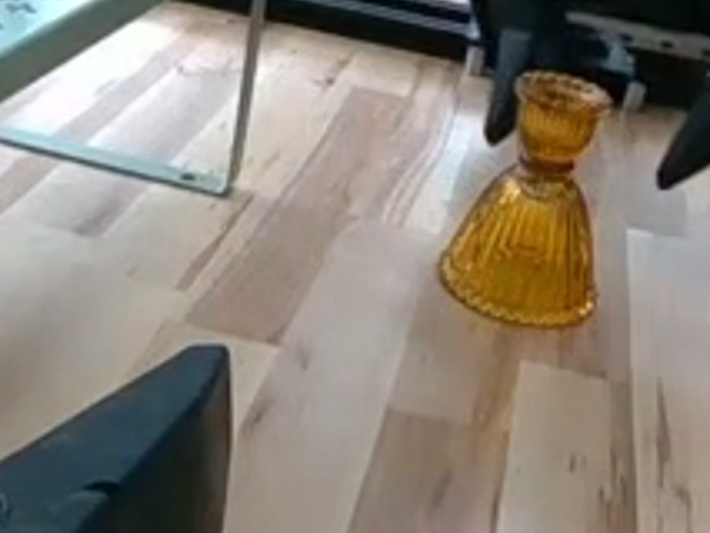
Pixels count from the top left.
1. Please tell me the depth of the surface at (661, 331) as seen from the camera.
about 47.7 centimeters
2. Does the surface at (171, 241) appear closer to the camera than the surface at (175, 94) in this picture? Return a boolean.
true
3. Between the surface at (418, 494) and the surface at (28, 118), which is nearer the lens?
the surface at (418, 494)
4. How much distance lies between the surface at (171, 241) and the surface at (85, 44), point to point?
about 17.1 centimeters
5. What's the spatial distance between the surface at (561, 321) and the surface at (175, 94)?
about 27.9 centimeters
